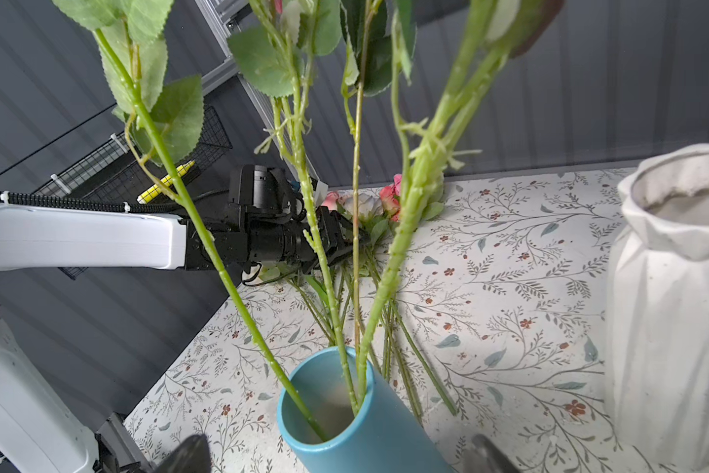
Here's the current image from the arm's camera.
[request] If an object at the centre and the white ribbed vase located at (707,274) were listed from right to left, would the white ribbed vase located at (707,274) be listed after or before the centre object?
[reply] before
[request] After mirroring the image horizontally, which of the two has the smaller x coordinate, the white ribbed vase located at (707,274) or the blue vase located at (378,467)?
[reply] the white ribbed vase
